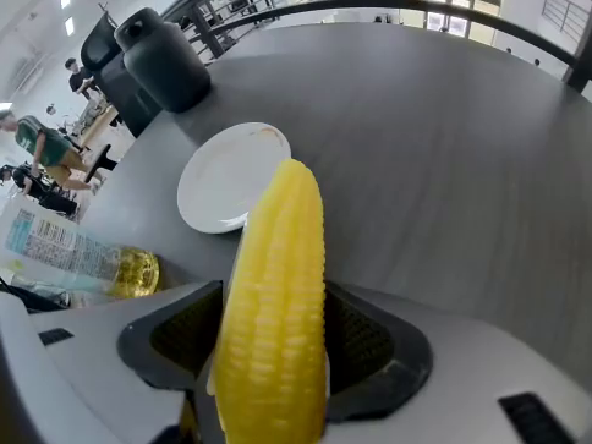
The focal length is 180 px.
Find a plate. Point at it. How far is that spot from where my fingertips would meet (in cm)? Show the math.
Where the fingertips would meet: at (259, 284), depth: about 10.7 cm
Plate: at (251, 162), depth: about 21.0 cm
Ahead = object depth - fingertip depth = 21.0 - 10.7 = 10.3 cm
Right of the fingertips: about -1.6 cm
Down from the fingertips: about -9.4 cm
Straight-line distance = sqrt(ahead^2 + right^2 + down^2) = sqrt(10.3^2 + (-1.6)^2 + (-9.4)^2) = 14.0 cm
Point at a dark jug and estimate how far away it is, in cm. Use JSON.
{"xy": [162, 60], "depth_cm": 27.6}
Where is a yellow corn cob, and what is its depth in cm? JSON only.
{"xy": [269, 356], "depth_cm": 5.6}
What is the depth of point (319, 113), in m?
0.222
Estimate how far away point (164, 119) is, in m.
0.388
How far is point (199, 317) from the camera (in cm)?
6.7
